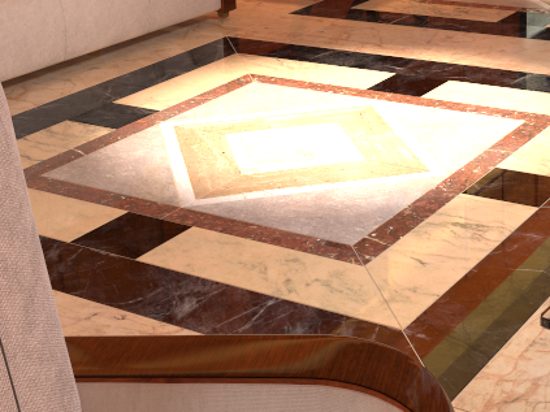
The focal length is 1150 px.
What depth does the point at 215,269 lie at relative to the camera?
2996 mm

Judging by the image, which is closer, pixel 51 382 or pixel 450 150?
pixel 51 382

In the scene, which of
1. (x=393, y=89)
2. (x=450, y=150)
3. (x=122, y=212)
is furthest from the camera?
(x=393, y=89)

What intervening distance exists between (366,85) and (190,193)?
121cm

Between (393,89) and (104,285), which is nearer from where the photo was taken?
(104,285)

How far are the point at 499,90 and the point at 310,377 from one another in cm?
315

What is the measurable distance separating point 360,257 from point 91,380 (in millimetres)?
1675

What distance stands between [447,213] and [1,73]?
2.09 m

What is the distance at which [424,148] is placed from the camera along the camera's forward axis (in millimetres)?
3745

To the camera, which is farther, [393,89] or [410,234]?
[393,89]

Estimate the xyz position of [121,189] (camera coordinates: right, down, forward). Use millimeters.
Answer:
(-468, -54, 3565)

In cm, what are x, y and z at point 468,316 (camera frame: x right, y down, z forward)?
(45, 25, 268)

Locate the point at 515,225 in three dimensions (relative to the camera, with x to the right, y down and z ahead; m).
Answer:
(0.65, 0.05, 3.14)

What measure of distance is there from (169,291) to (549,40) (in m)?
2.67

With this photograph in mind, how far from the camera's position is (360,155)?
3722 millimetres

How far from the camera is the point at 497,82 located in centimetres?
439

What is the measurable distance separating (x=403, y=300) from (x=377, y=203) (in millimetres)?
613

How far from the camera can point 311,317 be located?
272 centimetres

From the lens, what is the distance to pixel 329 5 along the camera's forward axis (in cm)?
581

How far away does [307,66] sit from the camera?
15.6 ft

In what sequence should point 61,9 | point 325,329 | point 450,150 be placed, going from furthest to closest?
point 61,9, point 450,150, point 325,329

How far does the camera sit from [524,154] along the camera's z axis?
3647 mm

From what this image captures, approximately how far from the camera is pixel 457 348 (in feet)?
8.37
